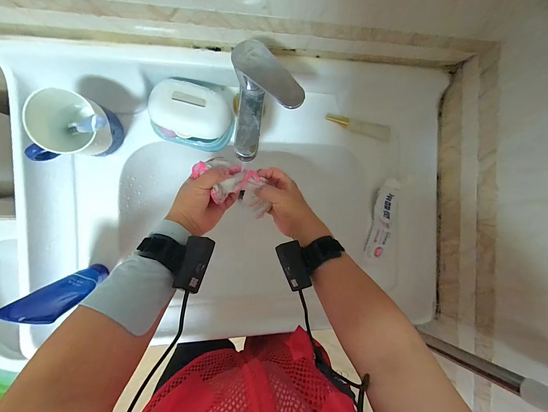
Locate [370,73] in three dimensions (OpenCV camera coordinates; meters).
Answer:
(0.177, -0.241, 0.458)

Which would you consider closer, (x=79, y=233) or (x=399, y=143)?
(x=79, y=233)

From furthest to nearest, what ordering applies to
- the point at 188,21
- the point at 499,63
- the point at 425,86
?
the point at 425,86
the point at 499,63
the point at 188,21

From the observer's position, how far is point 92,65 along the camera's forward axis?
38.0 centimetres

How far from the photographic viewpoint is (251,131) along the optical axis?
354 mm

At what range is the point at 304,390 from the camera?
12.10 inches

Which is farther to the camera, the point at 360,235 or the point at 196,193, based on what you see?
the point at 360,235

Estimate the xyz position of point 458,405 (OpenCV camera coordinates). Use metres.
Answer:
(0.182, 0.196, 0.247)

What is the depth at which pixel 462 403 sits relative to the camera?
25.1 centimetres

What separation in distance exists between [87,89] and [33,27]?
8.7 cm

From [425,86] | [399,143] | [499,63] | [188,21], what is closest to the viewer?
[188,21]

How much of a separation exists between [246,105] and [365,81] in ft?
0.840

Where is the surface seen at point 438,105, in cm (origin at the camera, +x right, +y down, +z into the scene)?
(31.1, -18.9, 47.4)

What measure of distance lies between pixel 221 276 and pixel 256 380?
262 millimetres

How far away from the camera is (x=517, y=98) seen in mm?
361

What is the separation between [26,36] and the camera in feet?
1.142

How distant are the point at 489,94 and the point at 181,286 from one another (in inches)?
21.17

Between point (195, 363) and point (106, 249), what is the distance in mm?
282

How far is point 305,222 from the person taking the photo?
402mm

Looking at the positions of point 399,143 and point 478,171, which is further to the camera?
point 399,143

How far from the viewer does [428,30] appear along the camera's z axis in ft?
1.177

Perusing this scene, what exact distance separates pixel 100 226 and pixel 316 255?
370 mm

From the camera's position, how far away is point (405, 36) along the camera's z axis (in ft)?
1.208
